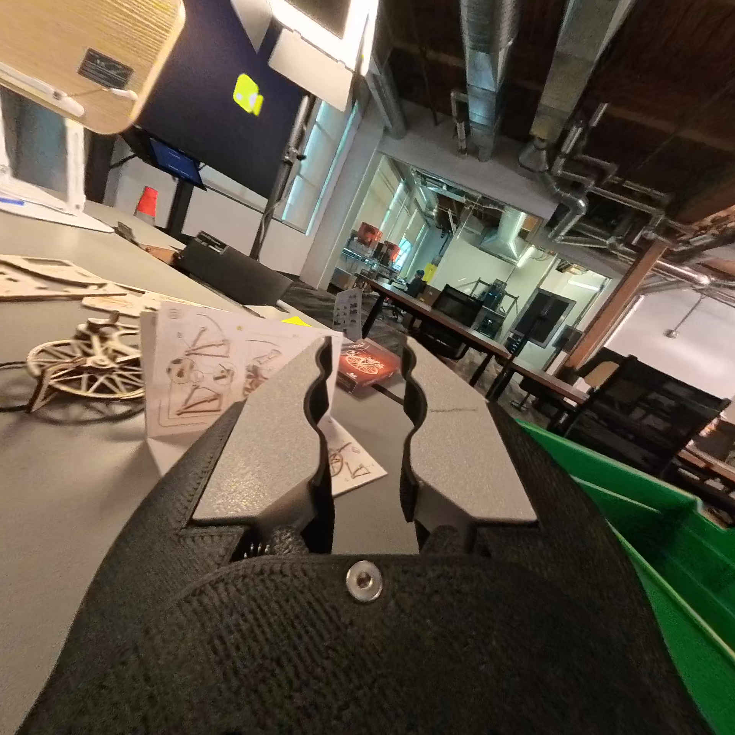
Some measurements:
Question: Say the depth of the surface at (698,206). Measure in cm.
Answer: Maybe 336.9 centimeters.

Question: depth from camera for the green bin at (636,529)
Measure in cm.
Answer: Maybe 27.1 centimeters.

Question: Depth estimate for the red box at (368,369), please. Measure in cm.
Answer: That's 45.9 centimeters.

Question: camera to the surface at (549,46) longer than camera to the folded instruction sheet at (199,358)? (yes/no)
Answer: Yes

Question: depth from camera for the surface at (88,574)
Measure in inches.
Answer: Roughly 4.9 inches.

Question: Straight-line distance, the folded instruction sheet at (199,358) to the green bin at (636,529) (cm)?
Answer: Just about 38.7 centimeters.

